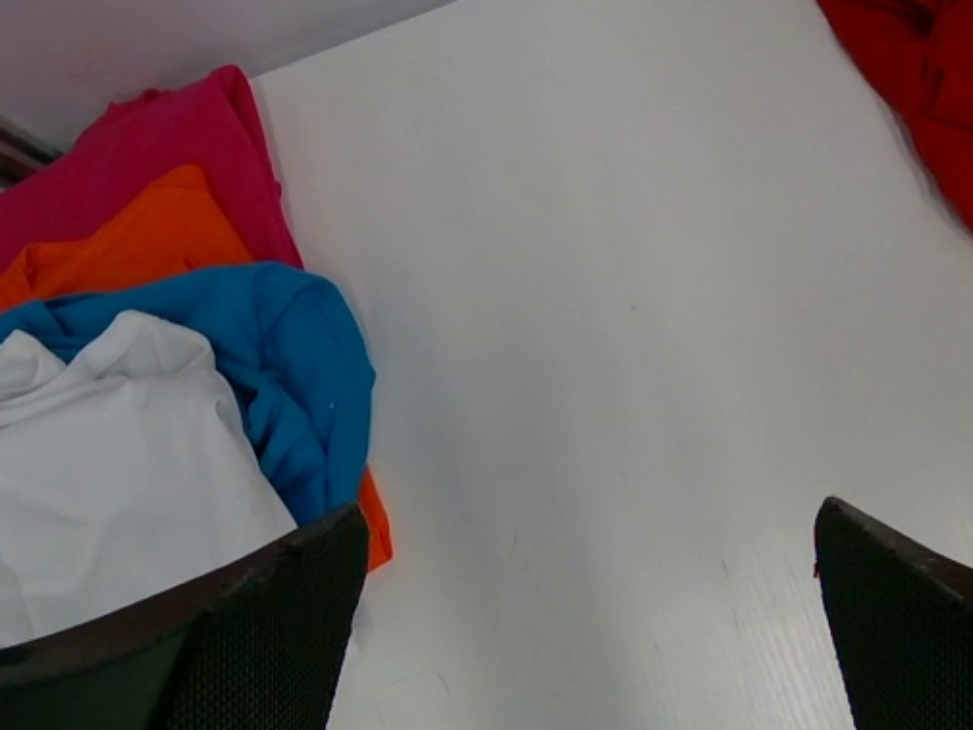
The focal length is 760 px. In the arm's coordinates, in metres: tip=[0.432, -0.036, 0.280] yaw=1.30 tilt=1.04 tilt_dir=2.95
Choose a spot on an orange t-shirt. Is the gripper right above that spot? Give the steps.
Orange t-shirt: pixel (172, 230)
Where the gripper would land: (661, 535)
Gap right in the image ≈ -0.269 m
Gap up in the image ≈ 0.170 m
Image right, in the arm's axes = (cos(yaw), sin(yaw)) = (cos(1.30), sin(1.30)) = (0.267, 0.964)
Image up, in the arm's axes = (-sin(yaw), cos(yaw)) = (-0.964, 0.267)
Move = gap right * image right + gap up * image up = -0.269 * (0.267, 0.964) + 0.170 * (-0.964, 0.267) = (-0.236, -0.214) m
New position = tip + move = (0.432, -0.036) + (-0.236, -0.214) = (0.196, -0.250) m
Distance to move = sqrt((-0.236)^2 + (-0.214)^2) = 0.319 m
Lined up (within 0.02 m)? 0.319 >= 0.02, so no
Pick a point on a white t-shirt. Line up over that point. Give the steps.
White t-shirt: pixel (120, 488)
Where the gripper would land: (661, 535)
Gap right in the image ≈ -0.261 m
Gap up in the image ≈ 0.022 m
Image right, in the arm's axes = (cos(yaw), sin(yaw)) = (cos(1.30), sin(1.30)) = (0.267, 0.964)
Image up, in the arm's axes = (-sin(yaw), cos(yaw)) = (-0.964, 0.267)
Move = gap right * image right + gap up * image up = -0.261 * (0.267, 0.964) + 0.022 * (-0.964, 0.267) = (-0.091, -0.246) m
New position = tip + move = (0.432, -0.036) + (-0.091, -0.246) = (0.341, -0.282) m
Distance to move = sqrt((-0.091)^2 + (-0.246)^2) = 0.262 m
Lined up before the move (within 0.02 m)? 0.262 >= 0.02, so no
